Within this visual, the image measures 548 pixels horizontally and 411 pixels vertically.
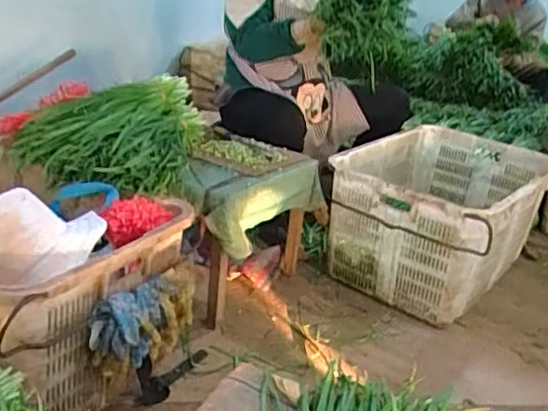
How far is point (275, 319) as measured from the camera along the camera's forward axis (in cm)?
145.6

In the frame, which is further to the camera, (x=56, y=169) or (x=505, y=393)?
(x=505, y=393)

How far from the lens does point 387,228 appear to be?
151.0 cm

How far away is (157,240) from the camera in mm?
1045

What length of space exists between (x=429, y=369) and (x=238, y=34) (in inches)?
39.18

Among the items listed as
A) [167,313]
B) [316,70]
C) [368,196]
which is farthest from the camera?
[316,70]

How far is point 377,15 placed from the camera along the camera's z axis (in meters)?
1.315

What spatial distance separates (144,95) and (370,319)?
31.25 inches

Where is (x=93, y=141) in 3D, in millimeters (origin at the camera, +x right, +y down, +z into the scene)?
(-363, -128, 1177)

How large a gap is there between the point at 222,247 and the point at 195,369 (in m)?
0.265

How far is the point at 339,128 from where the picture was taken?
1.878m

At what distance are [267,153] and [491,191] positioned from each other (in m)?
0.853

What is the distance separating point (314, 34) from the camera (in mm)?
1543

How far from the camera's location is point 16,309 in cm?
81.7

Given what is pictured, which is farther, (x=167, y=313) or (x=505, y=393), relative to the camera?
(x=505, y=393)

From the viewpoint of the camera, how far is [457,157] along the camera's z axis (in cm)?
197.1

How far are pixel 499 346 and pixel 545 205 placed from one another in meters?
0.861

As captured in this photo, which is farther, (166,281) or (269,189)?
(269,189)

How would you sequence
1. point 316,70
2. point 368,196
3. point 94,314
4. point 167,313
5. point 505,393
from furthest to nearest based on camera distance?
point 316,70 → point 368,196 → point 505,393 → point 167,313 → point 94,314

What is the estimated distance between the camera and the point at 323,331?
147.5 cm

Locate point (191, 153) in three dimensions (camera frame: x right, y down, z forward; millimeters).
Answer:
(-193, -120, 1358)

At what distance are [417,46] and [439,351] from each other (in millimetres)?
1624

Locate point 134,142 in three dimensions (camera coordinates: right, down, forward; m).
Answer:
(-0.294, -0.132, 1.234)
